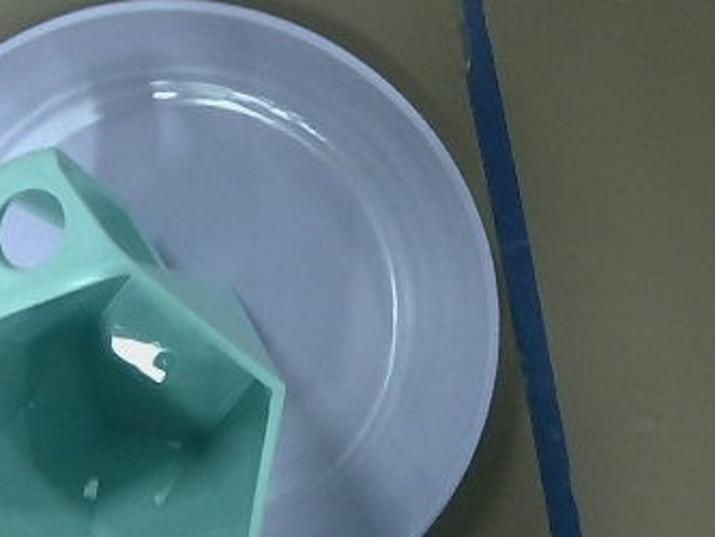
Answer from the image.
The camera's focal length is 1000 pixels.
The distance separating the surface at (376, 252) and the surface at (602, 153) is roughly 7.8 centimetres.
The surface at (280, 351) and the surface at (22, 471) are 9.4 centimetres apart.
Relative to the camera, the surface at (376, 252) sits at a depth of 31.9 centimetres.
